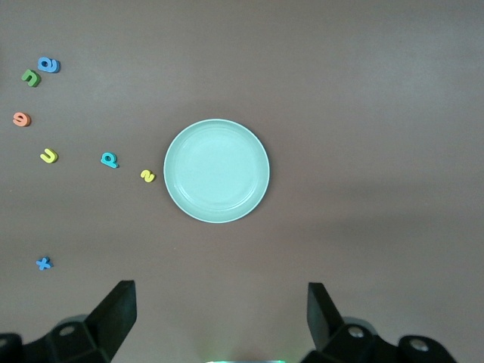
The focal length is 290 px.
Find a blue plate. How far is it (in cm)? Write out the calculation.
Pixel: (215, 170)
Edges: (164, 170), (269, 170)
Apparent span = 269 − 164 = 105 px
Real span ≈ 19.8 cm
Distance from the camera = focal length × real span / apparent span = 290 × 19.8 / 105 = 54.7 cm
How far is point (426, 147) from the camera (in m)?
0.56
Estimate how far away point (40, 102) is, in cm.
54.6
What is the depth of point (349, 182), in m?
0.58
